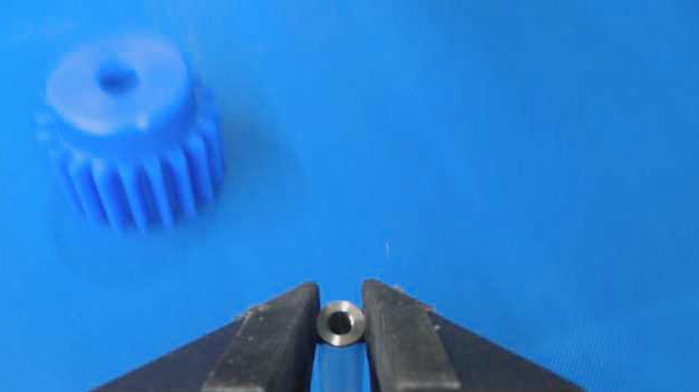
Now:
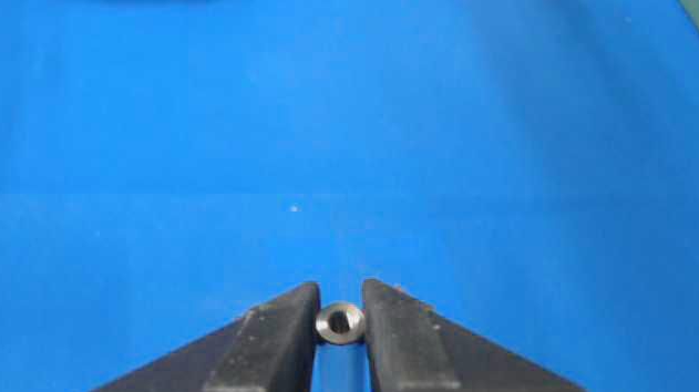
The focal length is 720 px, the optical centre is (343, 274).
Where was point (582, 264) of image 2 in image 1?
out of view
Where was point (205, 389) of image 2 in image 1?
on the gripper
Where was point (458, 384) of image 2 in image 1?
on the gripper
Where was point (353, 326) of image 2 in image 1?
moved
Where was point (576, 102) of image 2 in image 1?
out of view
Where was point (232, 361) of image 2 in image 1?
on the gripper
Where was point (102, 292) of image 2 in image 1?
out of view
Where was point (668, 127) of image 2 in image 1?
out of view
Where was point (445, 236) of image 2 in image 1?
out of view
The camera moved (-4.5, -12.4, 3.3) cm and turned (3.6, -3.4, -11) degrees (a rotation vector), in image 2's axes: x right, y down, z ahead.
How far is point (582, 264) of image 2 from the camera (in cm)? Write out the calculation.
In image 1: out of view, so can't triangulate
Depth ≈ 35.1 cm
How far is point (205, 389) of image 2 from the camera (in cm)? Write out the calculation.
In image 1: it moves with the camera, so can't triangulate
Depth ≈ 8.6 cm
